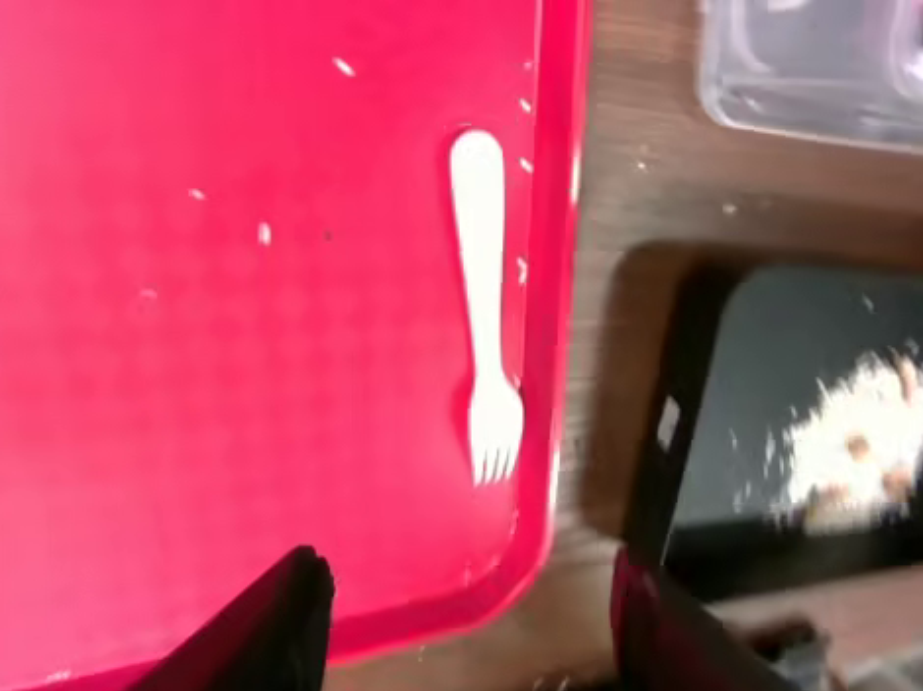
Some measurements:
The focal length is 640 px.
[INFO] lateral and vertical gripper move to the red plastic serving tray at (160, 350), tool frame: Left by 11.6cm, down by 3.1cm.
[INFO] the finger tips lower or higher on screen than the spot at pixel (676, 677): Higher.
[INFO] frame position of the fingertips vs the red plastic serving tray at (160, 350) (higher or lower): Lower.
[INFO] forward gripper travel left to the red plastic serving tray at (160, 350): 14.3cm.
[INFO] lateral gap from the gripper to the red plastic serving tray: Left by 11.6cm.
